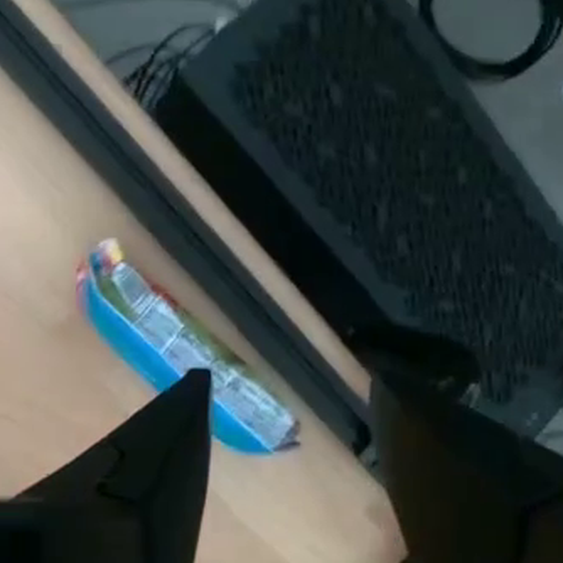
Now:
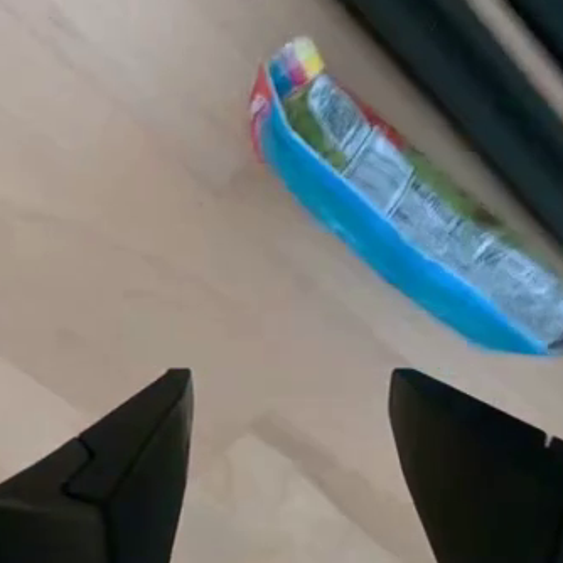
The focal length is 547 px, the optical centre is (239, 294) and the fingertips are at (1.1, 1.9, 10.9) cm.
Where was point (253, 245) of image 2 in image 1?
[73, 374]
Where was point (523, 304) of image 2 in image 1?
[257, 417]
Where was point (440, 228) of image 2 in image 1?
[201, 364]
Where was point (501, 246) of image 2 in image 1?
[242, 378]
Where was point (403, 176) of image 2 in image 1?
[176, 328]
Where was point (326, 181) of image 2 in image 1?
[123, 329]
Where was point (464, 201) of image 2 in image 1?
[219, 347]
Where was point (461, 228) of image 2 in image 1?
[215, 364]
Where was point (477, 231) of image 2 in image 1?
[226, 367]
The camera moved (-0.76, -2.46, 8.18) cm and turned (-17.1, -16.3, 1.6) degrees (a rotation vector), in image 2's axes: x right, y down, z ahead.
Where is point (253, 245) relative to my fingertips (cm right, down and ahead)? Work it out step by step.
Same point in image 1: (73, 374)
Lens distortion: small
Corrected for the turn = (73, 374) rotated by (17.1, 16.3, -1.6) degrees = (234, 211)
Parallax in y = 211 - 245 = -34 px
Pixels from centre = 211 - 294 = -83 px
Depth = (focal length × move down - pixels from centre × move ahead) / parallax = (547 × (-2.46) - (-83) × 8.18) / (-34) = (-1345.62 - (-678.94)) / (-34) = -666.68 / (-34) = 19.6 cm
Right of the camera = (x - centre x) × depth / focal length = (253 - 239) × 19.6 / 547 = 0.5 cm
Down from the camera = (y - centre y) × depth / focal length = (245 - 294) × 19.6 / 547 = -1.8 cm
From the fingertips = (right, down, depth) - fingertips = (0.5, -1.8, 19.6) - (1.1, 1.9, 10.9) = (-0.6, -3.7, 8.7) cm
Is that point where the fingertips would close? no
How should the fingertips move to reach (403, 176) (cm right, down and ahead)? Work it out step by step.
Same point in image 1: (176, 328)
Lens distortion: small
Corrected for the turn = (176, 328) rotated by (17.1, 16.3, -1.6) degrees = (333, 160)
Parallax in x = 333 - 403 = -70 px
Pixels from centre = 333 - 239 = 94 px
Depth = (focal length × move right - pixels from centre × move ahead) / parallax = (547 × (-0.76) - 94 × 8.18) / (-70) = (-415.72 - 768.92) / (-70) = -1184.64 / (-70) = 16.9 cm
Right of the camera = (x - centre x) × depth / focal length = (403 - 239) × 16.9 / 547 = 5.1 cm
Down from the camera = (y - centre y) × depth / focal length = (176 - 294) × 16.9 / 547 = -3.6 cm
From the fingertips = (right, down, depth) - fingertips = (5.1, -3.6, 16.9) - (1.1, 1.9, 10.9) = (4.0, -5.5, 6.0) cm
Is that point where the fingertips would close? no
